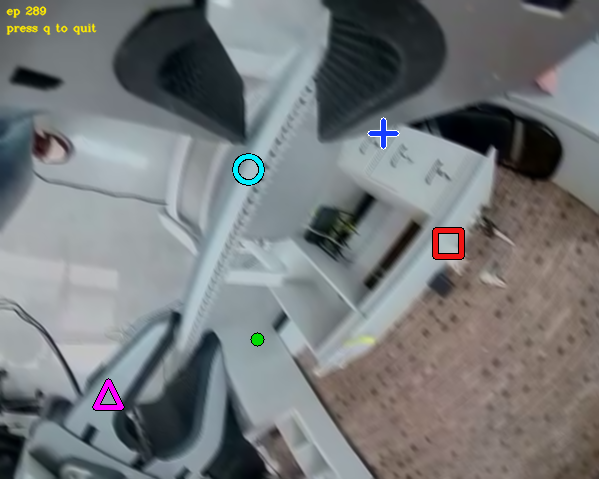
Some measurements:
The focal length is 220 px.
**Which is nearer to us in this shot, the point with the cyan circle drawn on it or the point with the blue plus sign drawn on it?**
That's the point with the cyan circle drawn on it.

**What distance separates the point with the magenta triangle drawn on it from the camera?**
I'd say 8.6cm.

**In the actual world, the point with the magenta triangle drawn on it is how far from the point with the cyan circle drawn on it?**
They're about 15.9cm apart.

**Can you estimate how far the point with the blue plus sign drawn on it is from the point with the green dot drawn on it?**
That's roughly 166.8cm.

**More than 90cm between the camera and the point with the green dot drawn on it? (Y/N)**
Y.

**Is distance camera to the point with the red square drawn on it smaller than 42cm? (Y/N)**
N.

